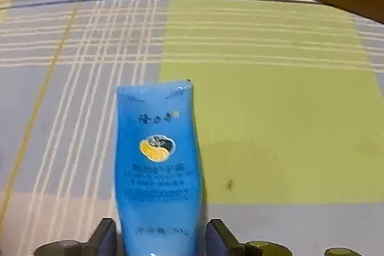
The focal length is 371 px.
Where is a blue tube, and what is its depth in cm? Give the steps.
Pixel: (158, 192)
Endpoints: (116, 209), (204, 201)
Apparent span = √((204 - 116)² + (209 - 201)²) = 88 px
True span ≈ 3.6 cm
Distance from the camera = focal length × true span / apparent span = 371 × 3.6 / 88 = 15.2 cm
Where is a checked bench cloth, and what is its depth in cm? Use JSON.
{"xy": [285, 134], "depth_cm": 20.3}
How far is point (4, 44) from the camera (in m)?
0.27
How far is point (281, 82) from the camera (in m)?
0.23
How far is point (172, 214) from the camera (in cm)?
14.3
